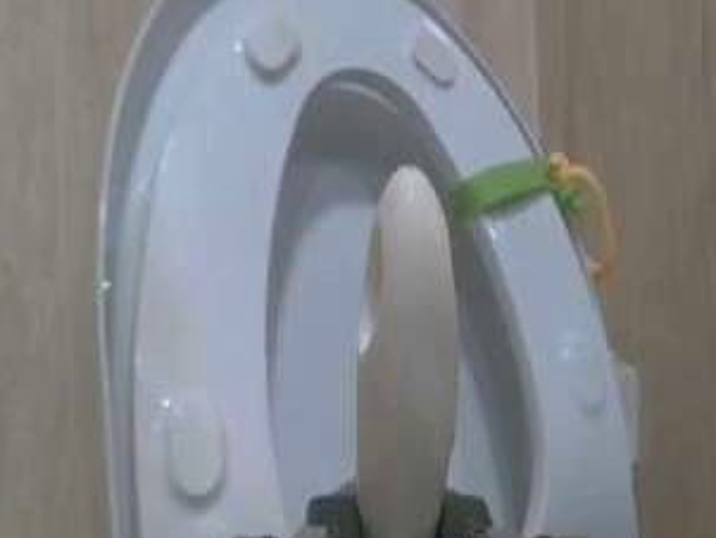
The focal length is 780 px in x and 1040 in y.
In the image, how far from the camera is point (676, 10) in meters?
0.860

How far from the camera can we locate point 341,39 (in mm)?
528

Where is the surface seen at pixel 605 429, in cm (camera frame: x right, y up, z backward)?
(18.3, -8.9, -56.8)

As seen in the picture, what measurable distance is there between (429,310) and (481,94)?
417mm

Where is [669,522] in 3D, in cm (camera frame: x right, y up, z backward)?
(37.0, -22.5, -90.6)

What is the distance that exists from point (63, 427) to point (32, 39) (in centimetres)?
25.1

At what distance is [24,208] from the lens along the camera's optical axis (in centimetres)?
65.0

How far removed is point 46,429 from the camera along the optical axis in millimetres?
658

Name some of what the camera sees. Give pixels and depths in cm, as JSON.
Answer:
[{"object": "raised toilet lid", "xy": [310, 313], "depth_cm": 53.8}]

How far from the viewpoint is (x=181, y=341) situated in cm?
37.0

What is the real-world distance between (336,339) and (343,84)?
13.3 cm

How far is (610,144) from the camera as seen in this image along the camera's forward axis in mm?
939

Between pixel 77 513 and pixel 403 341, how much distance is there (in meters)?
0.570

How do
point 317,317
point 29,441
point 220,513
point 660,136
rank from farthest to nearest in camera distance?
point 660,136 → point 29,441 → point 317,317 → point 220,513

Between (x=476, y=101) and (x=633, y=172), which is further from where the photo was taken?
(x=633, y=172)

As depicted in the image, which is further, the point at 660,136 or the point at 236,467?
the point at 660,136

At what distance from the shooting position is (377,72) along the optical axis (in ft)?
1.750

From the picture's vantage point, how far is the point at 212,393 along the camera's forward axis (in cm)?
36.2
